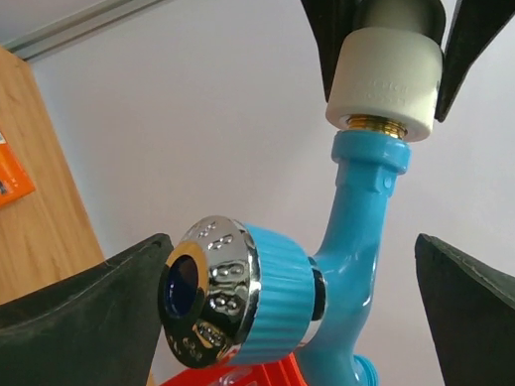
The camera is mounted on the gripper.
To place the white fitting at the faucet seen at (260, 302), the robot would have to move it horizontally to the left in the image.
For the white fitting versus the faucet in the camera frame, the vertical direction is up.
